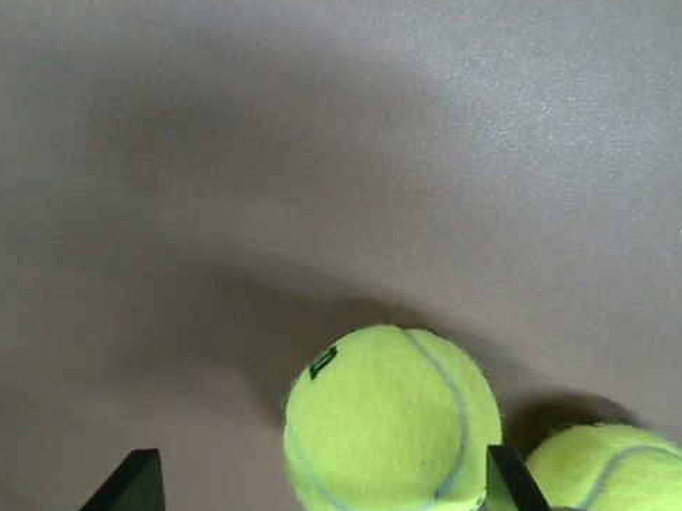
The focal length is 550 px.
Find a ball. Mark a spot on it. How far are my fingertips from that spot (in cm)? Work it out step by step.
Where the fingertips would meet: at (326, 469), depth ≈ 16.4 cm
Ball: at (392, 414), depth ≈ 13.7 cm
Forward = object depth - fingertip depth = 13.7 - 16.4 = -2.7 cm
Right of the fingertips ≈ 1.8 cm
Down from the fingertips ≈ -2.3 cm
Total distance = sqrt(forward^2 + right^2 + down^2) = sqrt((-2.7)^2 + 1.8^2 + (-2.3)^2) = 4.0 cm
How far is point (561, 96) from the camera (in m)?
0.165
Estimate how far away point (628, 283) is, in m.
0.181
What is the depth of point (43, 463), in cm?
21.2
